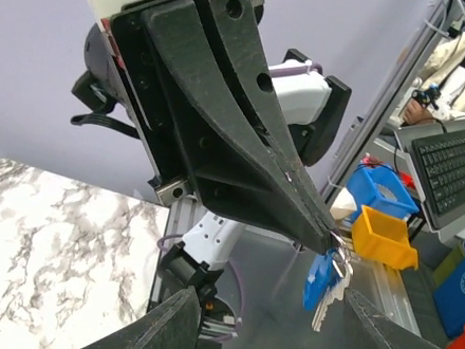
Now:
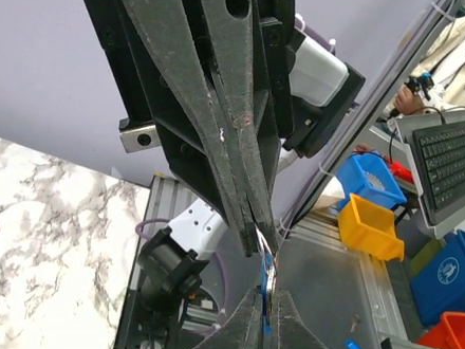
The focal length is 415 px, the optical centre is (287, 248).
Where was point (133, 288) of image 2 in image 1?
[154, 299]
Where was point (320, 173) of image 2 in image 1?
[329, 186]
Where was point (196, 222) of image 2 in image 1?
[206, 235]
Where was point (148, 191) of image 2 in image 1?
[167, 210]
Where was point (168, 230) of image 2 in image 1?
[182, 243]
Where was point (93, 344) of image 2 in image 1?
out of view
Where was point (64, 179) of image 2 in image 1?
[91, 201]
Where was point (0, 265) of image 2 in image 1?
[34, 281]
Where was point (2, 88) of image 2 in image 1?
[35, 122]
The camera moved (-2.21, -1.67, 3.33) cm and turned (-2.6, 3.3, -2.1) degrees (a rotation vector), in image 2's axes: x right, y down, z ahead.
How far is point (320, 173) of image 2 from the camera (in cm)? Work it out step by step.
Same point in image 1: (329, 186)
Lens distortion: small
With the camera's turn undone = (329, 186) rotated by (2.6, -3.3, 2.1) degrees = (308, 168)
Shift in x = 308 − 320 = -12 px
Pixels from centre = 308 − 287 = 21 px
Depth = (focal length × move right − pixels from centre × move ahead) ÷ shift = (415 × (-2.21) − 21 × 3.33) ÷ (-12) = (-917.15 − 69.93) ÷ (-12) = -987.08 ÷ (-12) = 82.3 cm
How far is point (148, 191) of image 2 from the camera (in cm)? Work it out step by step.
Same point in image 1: (167, 210)
Lens distortion: small
With the camera's turn undone = (167, 210) rotated by (2.6, -3.3, 2.1) degrees = (142, 185)
Shift in x = 142 − 148 = -6 px, too small to triangulate
Depth by eye ≈ 80.6 cm
